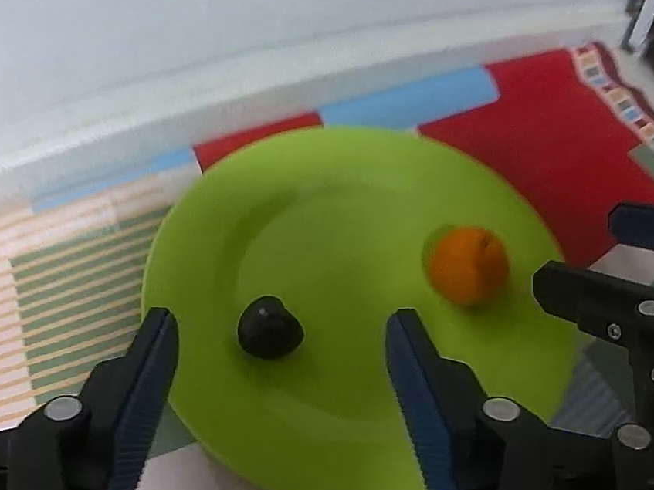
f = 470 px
How broad is the dark purple fruit? 2.6 centimeters
